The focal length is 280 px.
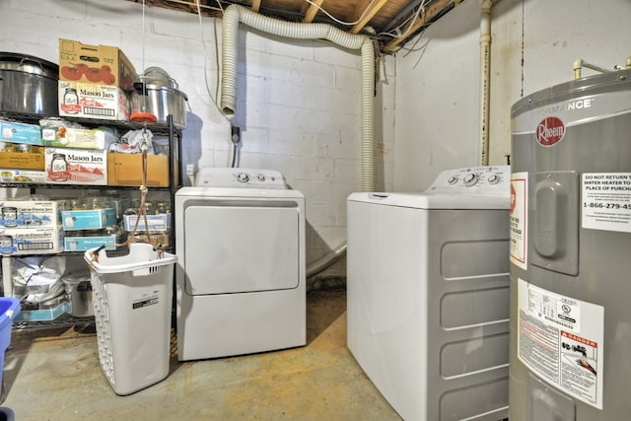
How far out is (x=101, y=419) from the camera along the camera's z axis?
44.5 inches

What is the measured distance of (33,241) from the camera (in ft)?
5.09

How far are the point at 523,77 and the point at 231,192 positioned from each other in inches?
72.7

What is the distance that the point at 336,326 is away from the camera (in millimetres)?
1964

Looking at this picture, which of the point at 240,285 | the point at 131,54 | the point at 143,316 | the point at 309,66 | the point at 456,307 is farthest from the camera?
the point at 309,66

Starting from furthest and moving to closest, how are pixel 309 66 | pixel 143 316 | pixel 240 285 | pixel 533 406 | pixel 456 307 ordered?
pixel 309 66
pixel 240 285
pixel 143 316
pixel 456 307
pixel 533 406

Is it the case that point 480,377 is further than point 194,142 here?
No

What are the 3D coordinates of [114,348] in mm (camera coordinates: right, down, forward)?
(-892, 614, 1229)

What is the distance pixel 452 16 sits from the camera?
212 centimetres

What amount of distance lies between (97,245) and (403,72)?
2.82m

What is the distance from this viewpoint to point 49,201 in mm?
1588

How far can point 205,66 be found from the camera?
2.25 m

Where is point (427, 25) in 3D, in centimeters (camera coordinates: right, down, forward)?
(95, -157, 235)

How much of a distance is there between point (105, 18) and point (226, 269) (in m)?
2.10

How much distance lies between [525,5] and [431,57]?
0.74m

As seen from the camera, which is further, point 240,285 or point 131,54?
point 131,54

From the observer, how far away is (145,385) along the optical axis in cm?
131

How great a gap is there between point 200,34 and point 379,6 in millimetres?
1408

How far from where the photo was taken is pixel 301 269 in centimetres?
166

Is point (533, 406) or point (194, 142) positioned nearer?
point (533, 406)

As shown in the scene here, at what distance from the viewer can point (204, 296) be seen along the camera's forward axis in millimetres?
1506

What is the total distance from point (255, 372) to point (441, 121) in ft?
7.19

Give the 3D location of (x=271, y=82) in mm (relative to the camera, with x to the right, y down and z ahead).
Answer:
(-383, -1118, 2412)
